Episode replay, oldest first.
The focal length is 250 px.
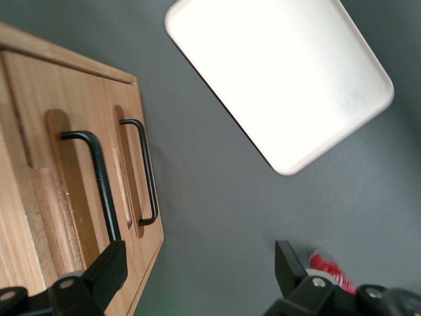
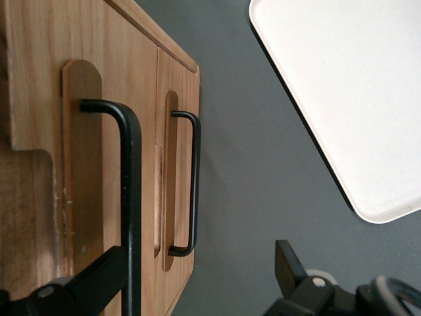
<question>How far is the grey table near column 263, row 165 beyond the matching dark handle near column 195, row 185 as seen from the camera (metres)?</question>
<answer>The grey table near column 263, row 165 is farther by 0.114 m.</answer>
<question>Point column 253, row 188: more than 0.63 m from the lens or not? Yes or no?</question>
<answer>no</answer>
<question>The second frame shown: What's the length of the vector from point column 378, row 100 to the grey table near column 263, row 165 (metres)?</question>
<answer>Looks like 0.188 m.</answer>
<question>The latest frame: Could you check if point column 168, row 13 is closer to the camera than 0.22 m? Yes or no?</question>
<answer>no</answer>
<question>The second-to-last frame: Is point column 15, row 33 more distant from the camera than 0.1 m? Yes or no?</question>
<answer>yes</answer>
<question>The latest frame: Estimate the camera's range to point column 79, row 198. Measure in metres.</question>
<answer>Point column 79, row 198 sits about 0.147 m away.</answer>
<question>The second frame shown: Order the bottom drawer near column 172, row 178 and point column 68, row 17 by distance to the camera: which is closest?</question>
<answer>The nearer one is point column 68, row 17.</answer>
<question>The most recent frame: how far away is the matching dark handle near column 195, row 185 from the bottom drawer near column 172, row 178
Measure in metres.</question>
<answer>Approximately 0.028 m.</answer>
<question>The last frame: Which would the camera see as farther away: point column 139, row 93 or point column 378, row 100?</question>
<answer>The more distant is point column 378, row 100.</answer>
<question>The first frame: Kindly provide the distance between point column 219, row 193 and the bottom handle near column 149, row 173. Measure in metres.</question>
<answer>0.191 m</answer>
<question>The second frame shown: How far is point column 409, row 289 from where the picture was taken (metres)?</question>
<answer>0.117 m or so.</answer>
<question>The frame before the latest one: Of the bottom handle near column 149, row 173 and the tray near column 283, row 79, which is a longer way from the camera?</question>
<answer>The tray, I'd say.</answer>
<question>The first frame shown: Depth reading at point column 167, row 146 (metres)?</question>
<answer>Point column 167, row 146 sits about 0.517 m away.</answer>
